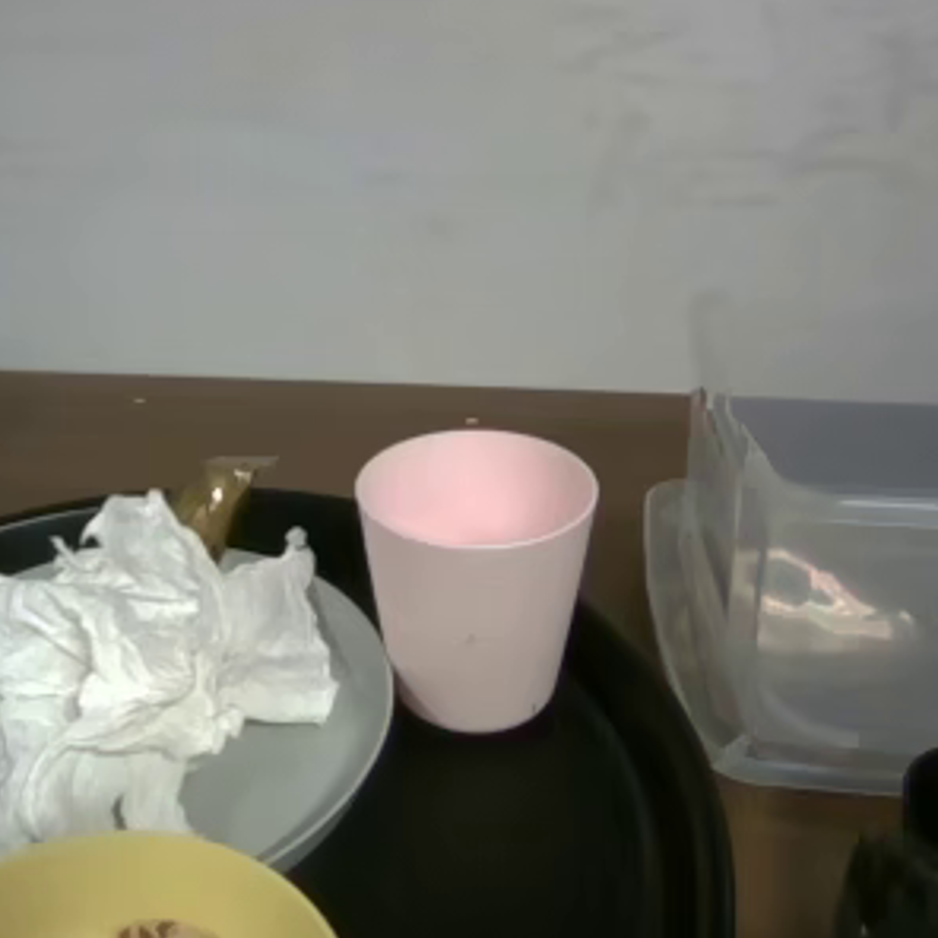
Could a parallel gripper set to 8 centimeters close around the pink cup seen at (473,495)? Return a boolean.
True

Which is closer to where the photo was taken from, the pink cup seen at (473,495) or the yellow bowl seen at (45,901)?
yellow bowl

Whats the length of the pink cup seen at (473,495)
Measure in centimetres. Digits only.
10.2

